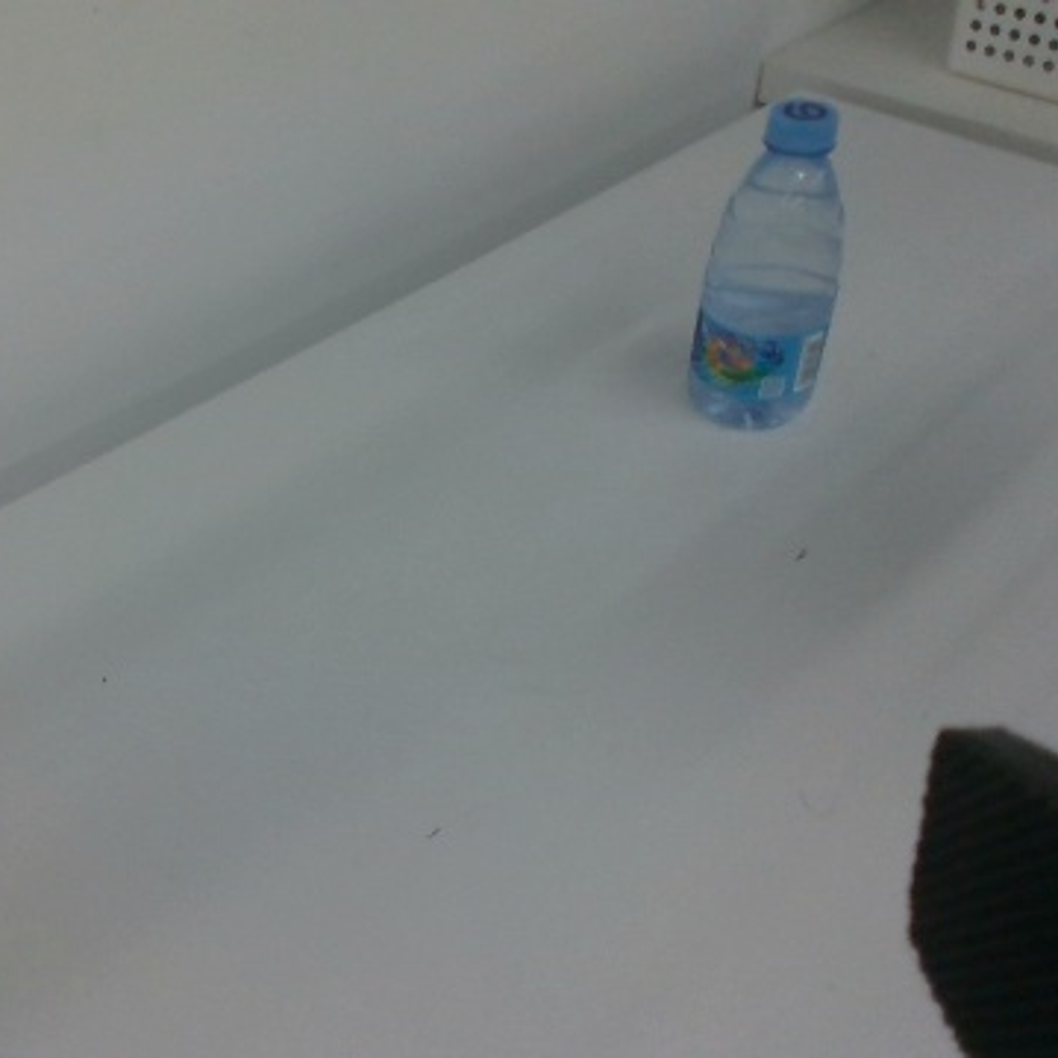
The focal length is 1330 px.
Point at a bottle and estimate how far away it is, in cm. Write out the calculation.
Pixel: (771, 277)
Edge pixels: (744, 426), (804, 100)
Apparent span = √((804 - 744)² + (426 - 100)²) = 331 px
Physical span ≈ 15.8 cm
Distance from the camera = focal length · physical span / apparent span = 1330 · 15.8 / 331 = 63.5 cm
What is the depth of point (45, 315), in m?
0.700
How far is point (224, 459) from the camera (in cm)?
67.8
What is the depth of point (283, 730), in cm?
55.2
